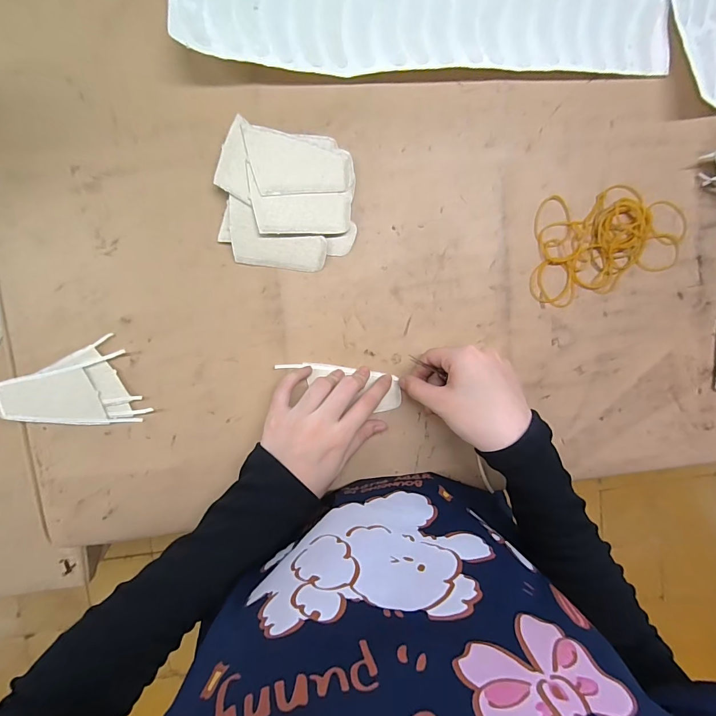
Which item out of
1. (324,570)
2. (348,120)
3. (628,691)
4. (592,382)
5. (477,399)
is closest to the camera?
(628,691)

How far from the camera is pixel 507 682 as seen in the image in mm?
181

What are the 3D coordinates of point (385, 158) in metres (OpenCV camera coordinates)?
(0.025, -0.182, 0.353)

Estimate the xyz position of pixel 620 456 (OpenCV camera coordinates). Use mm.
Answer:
(270, 101, 398)

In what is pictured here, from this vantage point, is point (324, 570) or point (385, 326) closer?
point (324, 570)

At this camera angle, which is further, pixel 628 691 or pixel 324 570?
pixel 324 570

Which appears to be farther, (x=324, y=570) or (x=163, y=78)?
(x=163, y=78)

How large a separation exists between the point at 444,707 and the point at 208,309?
1.056ft

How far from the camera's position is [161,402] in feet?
1.179

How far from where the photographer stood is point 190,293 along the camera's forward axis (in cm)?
35.1

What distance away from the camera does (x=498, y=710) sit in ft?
0.564

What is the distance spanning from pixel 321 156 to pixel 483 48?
172 mm

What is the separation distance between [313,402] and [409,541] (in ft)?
0.421

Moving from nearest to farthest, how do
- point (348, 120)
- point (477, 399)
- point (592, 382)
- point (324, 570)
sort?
point (324, 570) < point (477, 399) < point (348, 120) < point (592, 382)

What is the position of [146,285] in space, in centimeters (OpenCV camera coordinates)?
(-19.1, -6.5, 34.9)

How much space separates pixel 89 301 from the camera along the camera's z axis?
34.1 cm

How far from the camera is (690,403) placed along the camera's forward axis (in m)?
0.396

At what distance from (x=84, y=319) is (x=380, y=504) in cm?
30.3

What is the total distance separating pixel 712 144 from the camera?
373mm

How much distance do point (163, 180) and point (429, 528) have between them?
0.364m

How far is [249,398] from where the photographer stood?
36.4cm

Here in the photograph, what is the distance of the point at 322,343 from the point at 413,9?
11.83 inches

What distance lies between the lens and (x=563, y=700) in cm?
17.5
